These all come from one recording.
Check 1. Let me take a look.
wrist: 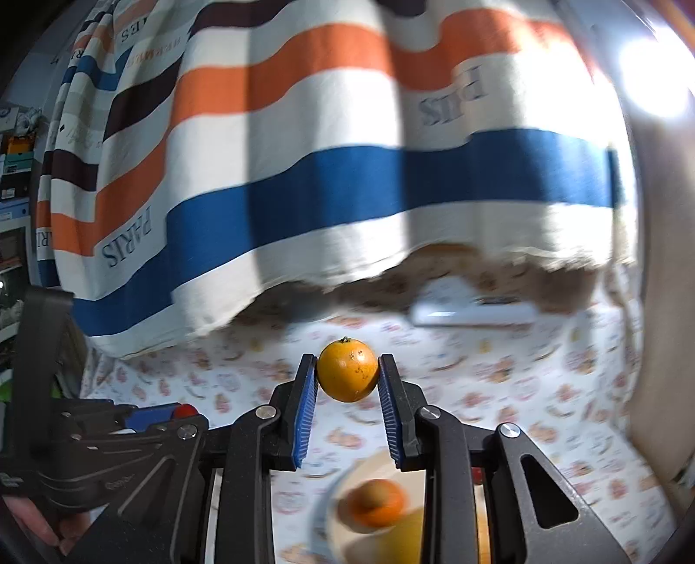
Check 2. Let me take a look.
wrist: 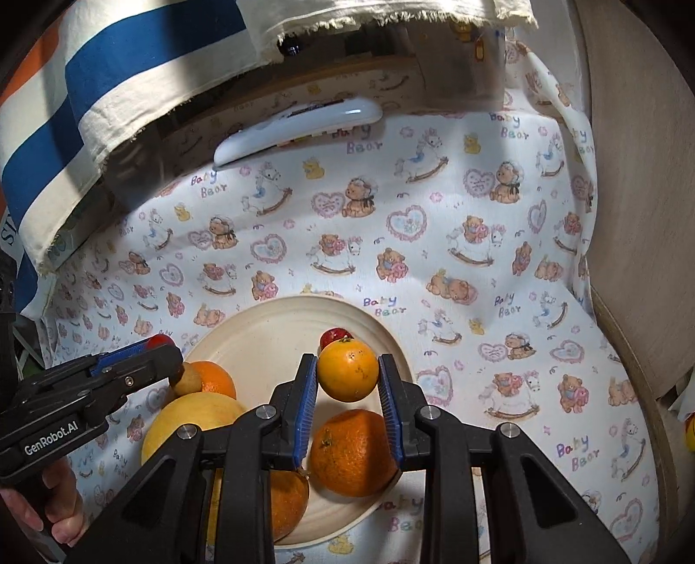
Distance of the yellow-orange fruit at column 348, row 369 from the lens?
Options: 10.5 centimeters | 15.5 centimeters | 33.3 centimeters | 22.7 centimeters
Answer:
10.5 centimeters
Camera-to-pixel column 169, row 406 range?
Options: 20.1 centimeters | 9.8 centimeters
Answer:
9.8 centimeters
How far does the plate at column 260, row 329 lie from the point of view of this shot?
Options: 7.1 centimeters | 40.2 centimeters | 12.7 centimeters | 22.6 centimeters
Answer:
22.6 centimeters
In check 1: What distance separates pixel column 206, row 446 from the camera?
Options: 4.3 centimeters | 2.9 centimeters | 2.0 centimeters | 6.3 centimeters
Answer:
6.3 centimeters
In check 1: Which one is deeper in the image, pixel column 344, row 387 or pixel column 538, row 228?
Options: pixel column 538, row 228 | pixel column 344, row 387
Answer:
pixel column 538, row 228
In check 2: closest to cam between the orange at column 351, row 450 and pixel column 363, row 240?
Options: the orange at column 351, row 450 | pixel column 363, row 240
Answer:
the orange at column 351, row 450
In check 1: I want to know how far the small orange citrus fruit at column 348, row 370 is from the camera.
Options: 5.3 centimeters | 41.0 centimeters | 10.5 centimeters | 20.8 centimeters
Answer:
10.5 centimeters
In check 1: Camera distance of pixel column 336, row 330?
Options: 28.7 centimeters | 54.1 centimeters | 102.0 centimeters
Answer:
28.7 centimeters
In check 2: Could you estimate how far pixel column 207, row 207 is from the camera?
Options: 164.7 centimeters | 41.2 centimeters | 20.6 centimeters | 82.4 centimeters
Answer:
20.6 centimeters
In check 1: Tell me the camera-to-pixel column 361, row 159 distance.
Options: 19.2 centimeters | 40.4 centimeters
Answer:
19.2 centimeters
